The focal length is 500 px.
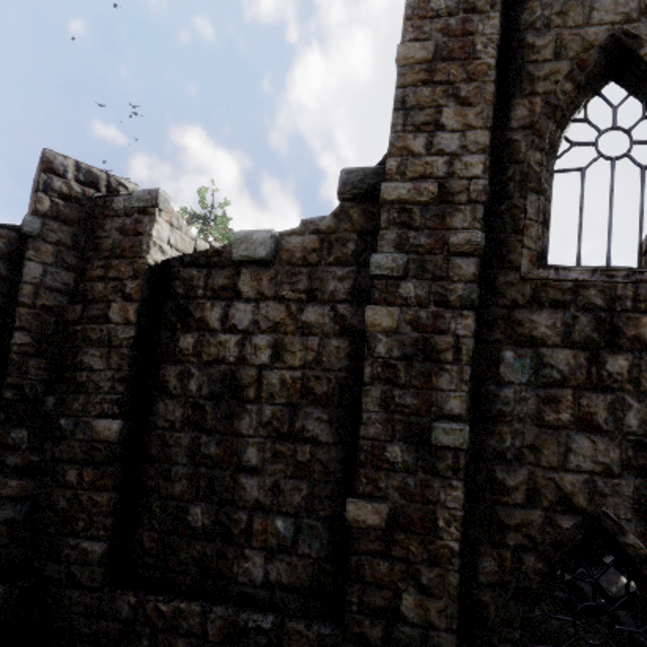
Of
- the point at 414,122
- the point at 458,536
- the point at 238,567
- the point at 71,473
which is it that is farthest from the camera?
the point at 71,473

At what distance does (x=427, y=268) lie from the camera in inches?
243

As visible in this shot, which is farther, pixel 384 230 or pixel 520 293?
pixel 384 230

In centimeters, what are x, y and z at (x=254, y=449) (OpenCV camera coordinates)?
(-91, 171, 676)

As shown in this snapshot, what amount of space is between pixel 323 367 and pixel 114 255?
3.67 m

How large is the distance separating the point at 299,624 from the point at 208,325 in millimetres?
4173

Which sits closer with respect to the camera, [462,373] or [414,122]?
[462,373]

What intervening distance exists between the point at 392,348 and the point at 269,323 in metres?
1.92

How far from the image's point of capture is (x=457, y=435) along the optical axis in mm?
5438

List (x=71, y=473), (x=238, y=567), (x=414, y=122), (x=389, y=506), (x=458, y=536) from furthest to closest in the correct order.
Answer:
(x=71, y=473)
(x=414, y=122)
(x=238, y=567)
(x=389, y=506)
(x=458, y=536)

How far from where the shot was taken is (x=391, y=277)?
6.30 meters

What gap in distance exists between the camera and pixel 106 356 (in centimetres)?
766

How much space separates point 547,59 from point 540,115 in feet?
2.67

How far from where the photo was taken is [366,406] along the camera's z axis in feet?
19.6

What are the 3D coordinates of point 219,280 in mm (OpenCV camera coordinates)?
(-1440, -550, 7651)

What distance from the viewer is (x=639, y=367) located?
208 inches

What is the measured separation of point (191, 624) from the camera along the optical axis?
6.20m

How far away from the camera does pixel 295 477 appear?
6440 millimetres

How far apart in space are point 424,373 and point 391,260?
149 centimetres

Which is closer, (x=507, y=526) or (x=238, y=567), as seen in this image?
(x=507, y=526)

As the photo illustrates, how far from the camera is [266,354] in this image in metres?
7.04

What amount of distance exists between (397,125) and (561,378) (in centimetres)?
388

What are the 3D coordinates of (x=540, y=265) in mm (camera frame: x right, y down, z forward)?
(2760, -727, 6230)
